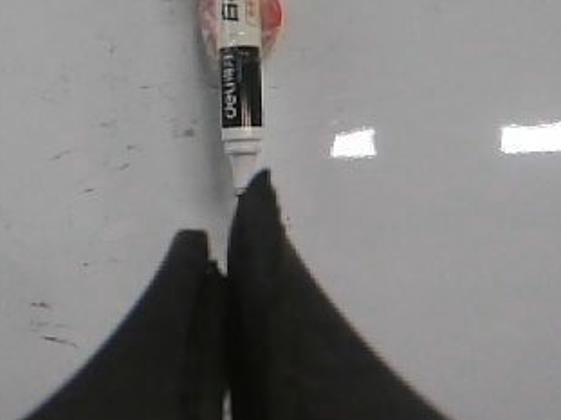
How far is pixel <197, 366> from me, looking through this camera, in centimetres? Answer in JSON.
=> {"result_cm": 9.6}
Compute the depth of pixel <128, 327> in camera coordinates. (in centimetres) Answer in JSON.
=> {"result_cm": 9.8}
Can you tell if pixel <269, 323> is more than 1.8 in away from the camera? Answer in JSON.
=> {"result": true}
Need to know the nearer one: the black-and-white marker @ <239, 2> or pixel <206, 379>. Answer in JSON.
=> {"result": "pixel <206, 379>"}
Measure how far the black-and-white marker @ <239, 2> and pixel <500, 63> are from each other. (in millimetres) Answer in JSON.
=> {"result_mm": 99}
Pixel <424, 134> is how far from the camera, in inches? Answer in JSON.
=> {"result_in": 12.7}
